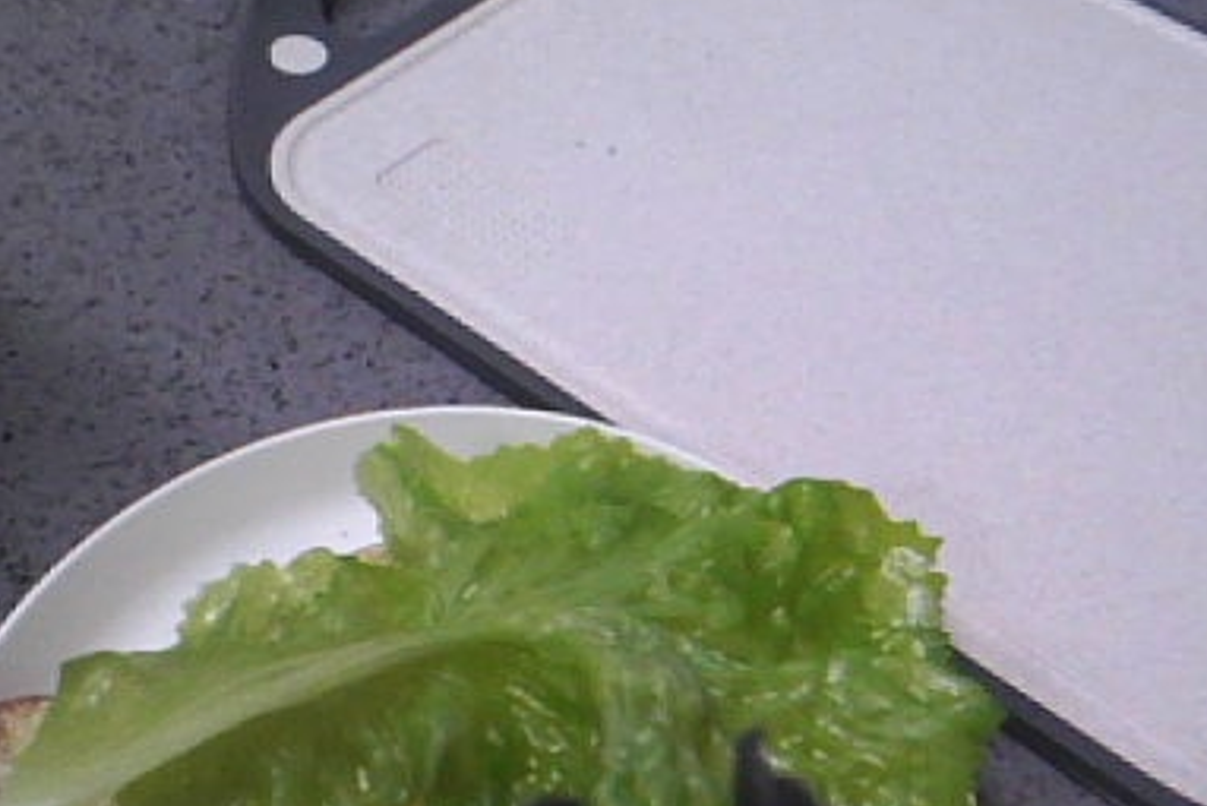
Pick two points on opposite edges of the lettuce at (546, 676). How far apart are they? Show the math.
True size ≈ 13.9 cm
Edges: (184, 621), (983, 744)
Size in the image = sqrt((983 - 184)^2 + (744 - 621)^2) = 808 px
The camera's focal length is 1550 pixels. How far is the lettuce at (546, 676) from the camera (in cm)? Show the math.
Depth = focal length * true size / size in the image = 1550 * 13.9 / 808 = 26.7 cm
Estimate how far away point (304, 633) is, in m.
0.27
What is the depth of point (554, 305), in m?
0.38
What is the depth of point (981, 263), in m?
0.40
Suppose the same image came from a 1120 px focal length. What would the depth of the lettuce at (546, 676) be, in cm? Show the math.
Depth = focal length * true size / size in the image = 1120 * 13.9 / 808 = 19.3 cm
